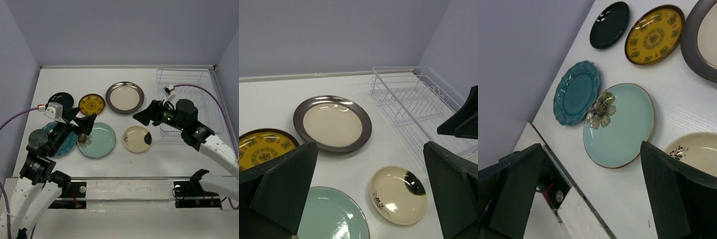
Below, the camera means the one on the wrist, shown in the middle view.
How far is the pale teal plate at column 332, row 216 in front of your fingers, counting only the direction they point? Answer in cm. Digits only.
1.8
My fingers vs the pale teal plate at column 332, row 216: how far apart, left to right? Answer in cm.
left 8.8
